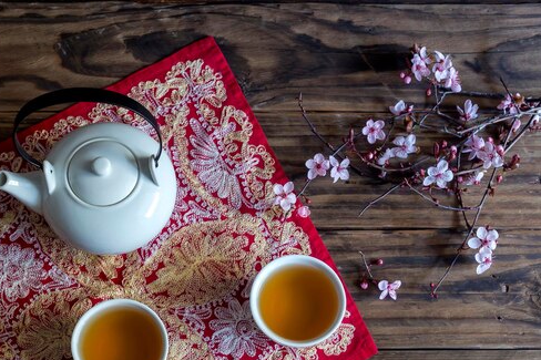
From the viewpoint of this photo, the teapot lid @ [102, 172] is 0.713 metres away.
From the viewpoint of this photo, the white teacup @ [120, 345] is 0.804 metres away.
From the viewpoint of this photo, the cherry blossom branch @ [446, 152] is 0.850 metres away.
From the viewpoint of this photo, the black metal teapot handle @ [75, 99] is 0.700 metres away.
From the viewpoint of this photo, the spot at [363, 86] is 0.863 metres away.
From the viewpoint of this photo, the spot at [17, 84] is 0.848 metres away.
